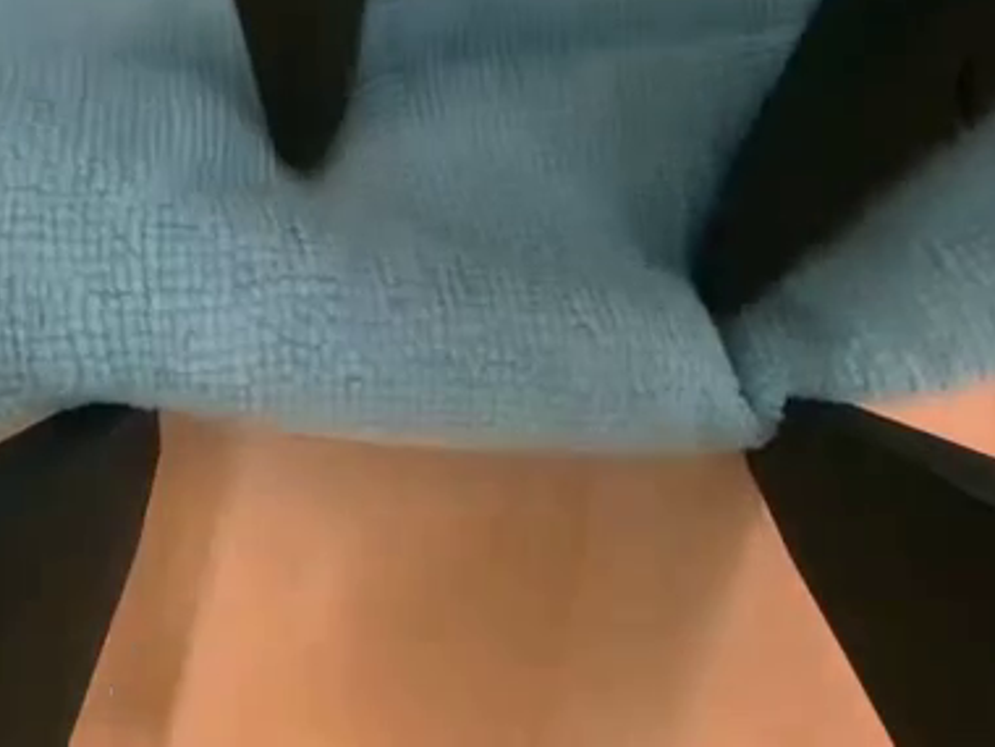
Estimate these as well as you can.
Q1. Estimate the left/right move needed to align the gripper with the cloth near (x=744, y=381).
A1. right 30 millimeters

